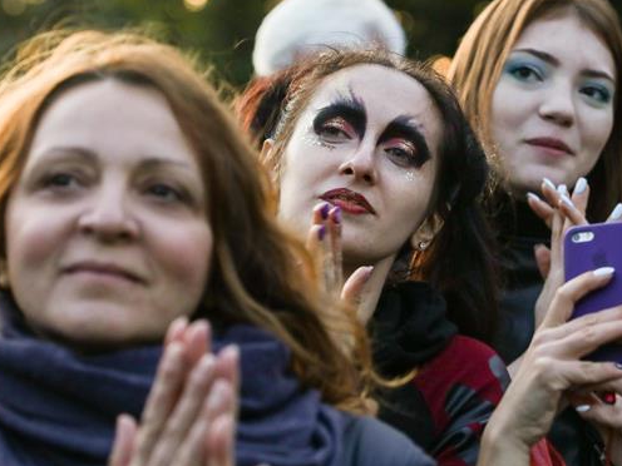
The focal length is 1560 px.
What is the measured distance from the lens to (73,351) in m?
2.24

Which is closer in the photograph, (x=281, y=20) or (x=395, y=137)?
(x=395, y=137)

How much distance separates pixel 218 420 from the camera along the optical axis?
1924 millimetres

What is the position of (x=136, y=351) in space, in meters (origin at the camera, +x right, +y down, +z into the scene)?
(-0.25, 0.17, 2.22)

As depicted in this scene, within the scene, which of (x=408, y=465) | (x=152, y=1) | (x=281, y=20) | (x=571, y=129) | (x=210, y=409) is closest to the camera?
(x=210, y=409)

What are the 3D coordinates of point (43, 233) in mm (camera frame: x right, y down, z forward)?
(-385, 1, 2260)

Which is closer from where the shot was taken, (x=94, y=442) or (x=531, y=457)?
(x=94, y=442)

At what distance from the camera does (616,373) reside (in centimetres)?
265

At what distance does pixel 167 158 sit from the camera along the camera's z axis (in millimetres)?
2302

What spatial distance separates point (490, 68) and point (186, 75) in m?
1.78

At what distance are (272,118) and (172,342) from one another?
1.56m

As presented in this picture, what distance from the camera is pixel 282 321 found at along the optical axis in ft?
8.07

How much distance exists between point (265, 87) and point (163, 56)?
1108mm

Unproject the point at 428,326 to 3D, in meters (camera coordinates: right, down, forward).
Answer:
(0.23, 0.18, 2.99)

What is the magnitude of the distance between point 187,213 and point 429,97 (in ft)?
3.59

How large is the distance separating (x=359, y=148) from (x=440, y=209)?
305mm

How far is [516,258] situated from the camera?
12.8ft

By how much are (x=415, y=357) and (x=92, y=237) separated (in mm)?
910

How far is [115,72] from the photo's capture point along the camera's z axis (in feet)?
7.89

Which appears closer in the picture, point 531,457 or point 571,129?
point 531,457

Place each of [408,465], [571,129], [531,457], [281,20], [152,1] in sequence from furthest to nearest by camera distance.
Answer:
[152,1]
[281,20]
[571,129]
[531,457]
[408,465]

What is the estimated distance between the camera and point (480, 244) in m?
3.38

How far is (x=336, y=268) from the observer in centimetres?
280
